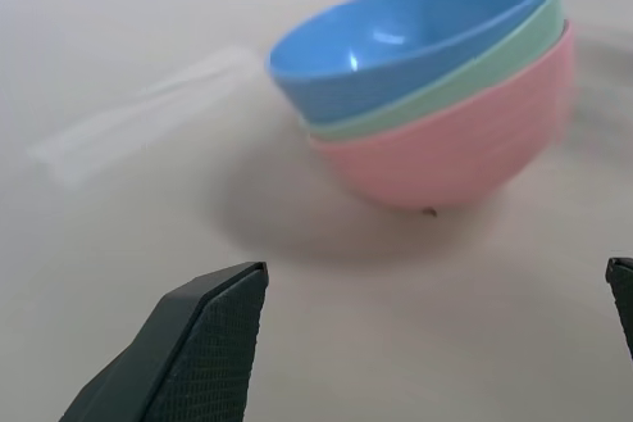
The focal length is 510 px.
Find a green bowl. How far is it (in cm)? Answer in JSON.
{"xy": [538, 32], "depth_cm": 19.8}
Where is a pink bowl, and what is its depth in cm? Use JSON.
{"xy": [447, 159], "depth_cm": 21.1}
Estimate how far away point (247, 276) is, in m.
0.091
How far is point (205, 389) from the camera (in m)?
0.070
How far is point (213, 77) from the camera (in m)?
0.384
